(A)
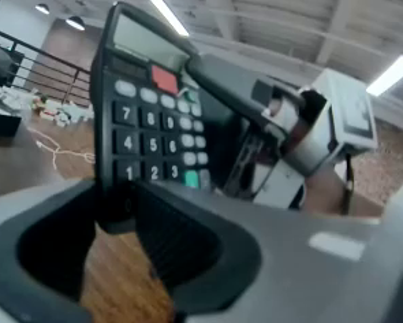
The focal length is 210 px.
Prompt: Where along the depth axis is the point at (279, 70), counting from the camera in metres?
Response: 3.60

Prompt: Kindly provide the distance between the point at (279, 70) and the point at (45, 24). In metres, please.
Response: 5.57

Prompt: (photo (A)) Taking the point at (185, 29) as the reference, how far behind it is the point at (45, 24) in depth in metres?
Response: 0.49

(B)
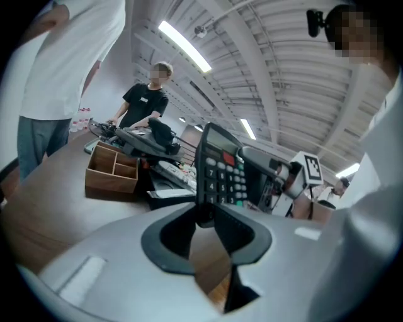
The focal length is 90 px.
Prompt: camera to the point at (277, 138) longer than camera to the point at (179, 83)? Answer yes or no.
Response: no

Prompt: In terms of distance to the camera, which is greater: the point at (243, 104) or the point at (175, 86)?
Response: point at (175, 86)

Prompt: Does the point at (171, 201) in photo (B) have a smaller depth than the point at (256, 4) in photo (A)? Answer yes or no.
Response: yes

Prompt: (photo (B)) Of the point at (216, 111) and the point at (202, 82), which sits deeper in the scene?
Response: point at (216, 111)

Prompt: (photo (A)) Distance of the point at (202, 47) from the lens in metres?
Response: 3.90

